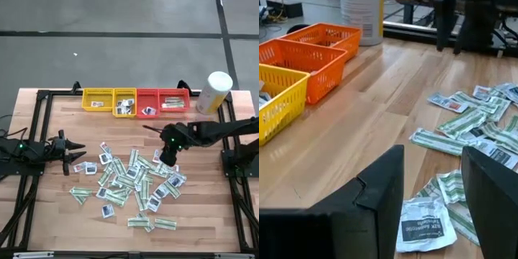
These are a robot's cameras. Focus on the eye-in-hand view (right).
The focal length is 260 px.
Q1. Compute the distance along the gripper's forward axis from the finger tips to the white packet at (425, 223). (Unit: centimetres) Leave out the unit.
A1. 9.5

